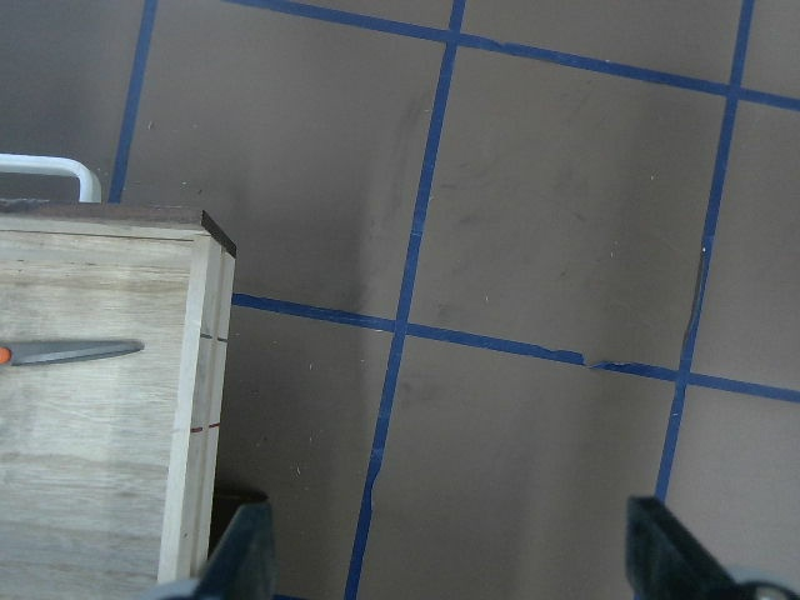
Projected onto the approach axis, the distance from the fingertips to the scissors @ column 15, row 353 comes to 19.4 centimetres.
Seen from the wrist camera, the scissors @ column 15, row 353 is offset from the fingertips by 25.1 centimetres left.
